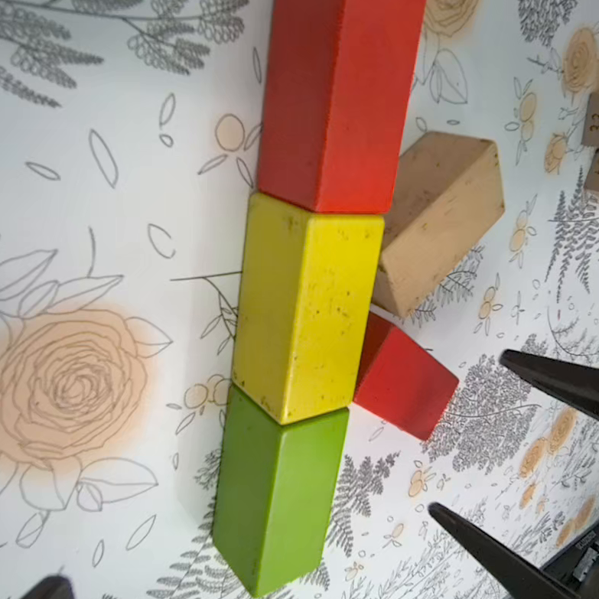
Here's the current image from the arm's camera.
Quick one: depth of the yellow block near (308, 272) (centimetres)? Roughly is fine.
14 cm.
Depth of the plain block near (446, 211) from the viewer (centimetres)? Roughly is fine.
Approximately 17 cm.
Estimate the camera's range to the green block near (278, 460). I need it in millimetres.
It's roughly 155 mm from the lens.
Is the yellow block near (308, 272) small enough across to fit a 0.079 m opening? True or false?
True
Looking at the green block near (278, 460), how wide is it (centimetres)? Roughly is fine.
Something like 4 cm.
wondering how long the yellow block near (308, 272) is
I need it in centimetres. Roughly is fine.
Probably 6 cm.
